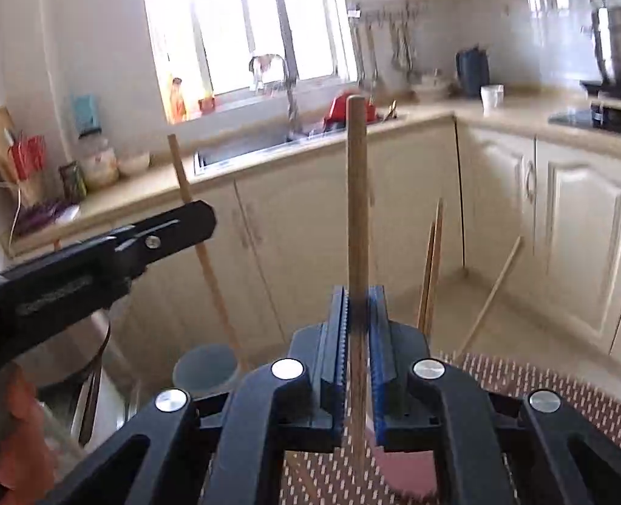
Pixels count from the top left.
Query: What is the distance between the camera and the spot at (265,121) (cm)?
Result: 174.5cm
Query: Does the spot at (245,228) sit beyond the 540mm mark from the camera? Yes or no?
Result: yes
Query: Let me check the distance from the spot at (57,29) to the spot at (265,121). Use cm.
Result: 117.7cm
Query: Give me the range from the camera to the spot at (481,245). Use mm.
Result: 1579mm
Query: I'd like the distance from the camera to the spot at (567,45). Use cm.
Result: 120.7cm
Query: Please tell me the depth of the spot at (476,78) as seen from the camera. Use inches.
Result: 63.5in
